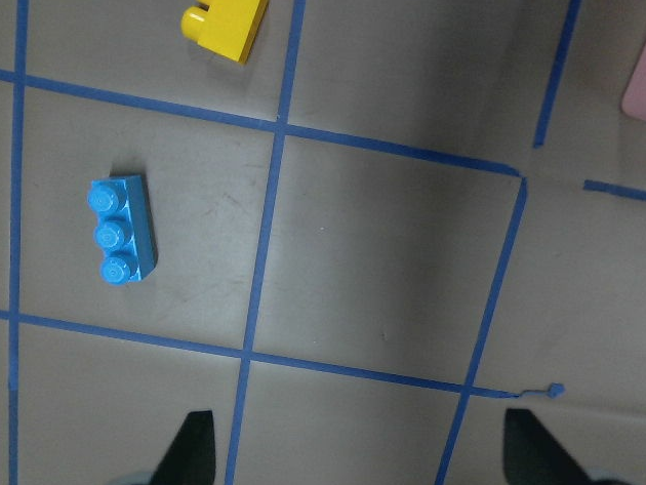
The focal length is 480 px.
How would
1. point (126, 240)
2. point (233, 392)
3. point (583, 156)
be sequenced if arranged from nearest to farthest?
point (126, 240) < point (583, 156) < point (233, 392)

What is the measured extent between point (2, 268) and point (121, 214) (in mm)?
134

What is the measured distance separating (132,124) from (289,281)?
19.1cm

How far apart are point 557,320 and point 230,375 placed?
330mm

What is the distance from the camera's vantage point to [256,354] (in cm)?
46.8

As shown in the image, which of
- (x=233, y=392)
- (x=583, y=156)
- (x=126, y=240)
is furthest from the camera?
(x=233, y=392)

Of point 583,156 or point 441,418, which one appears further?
point 441,418

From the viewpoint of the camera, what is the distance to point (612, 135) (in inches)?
16.49

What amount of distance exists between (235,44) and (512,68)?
228 mm

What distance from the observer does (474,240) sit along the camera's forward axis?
443mm

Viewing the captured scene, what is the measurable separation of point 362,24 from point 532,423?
33.7 centimetres

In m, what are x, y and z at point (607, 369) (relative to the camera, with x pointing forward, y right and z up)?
(0.495, 0.298, -0.133)

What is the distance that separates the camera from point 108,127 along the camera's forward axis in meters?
0.395

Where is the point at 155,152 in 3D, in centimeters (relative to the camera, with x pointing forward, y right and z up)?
(40.2, -14.1, 7.6)

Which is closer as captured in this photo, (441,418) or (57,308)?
(57,308)

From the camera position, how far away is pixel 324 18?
378 mm

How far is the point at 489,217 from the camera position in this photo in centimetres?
43.7

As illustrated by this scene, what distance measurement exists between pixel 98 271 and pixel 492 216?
1.191 ft

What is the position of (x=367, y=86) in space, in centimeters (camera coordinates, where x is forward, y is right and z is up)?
(39.5, 3.7, 12.9)

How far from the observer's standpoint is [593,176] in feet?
1.409

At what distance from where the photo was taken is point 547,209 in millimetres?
437

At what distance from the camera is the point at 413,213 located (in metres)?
0.431

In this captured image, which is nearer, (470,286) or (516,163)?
(516,163)
